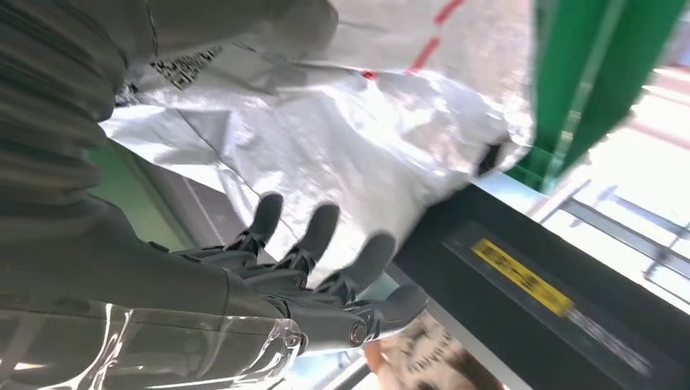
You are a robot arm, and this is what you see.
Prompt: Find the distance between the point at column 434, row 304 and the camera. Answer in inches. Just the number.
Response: 13.0

